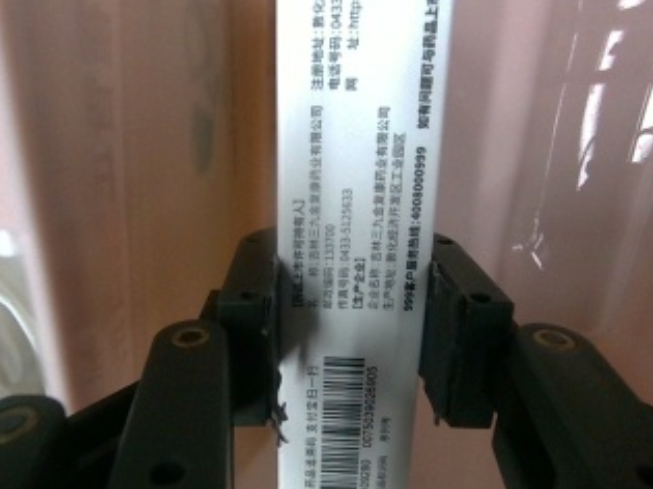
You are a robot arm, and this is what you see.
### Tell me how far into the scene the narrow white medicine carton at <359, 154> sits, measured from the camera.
81 millimeters

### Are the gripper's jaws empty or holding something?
Holding something

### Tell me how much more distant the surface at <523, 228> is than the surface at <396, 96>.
102 millimeters

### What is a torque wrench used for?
It is used to tighten a bolt or nut to a set torque.

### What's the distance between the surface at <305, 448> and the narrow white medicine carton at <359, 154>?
63 millimeters

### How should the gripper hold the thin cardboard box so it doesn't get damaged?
Grip it gently by its sides, with just enough force to stop it slipping without crushing the cardboard.

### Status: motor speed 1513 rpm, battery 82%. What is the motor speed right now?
1513 rpm

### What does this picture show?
A black two-jaw gripper holds a narrow white carton printed with Chinese text and a barcode, in front of smooth pinkish surfaces.

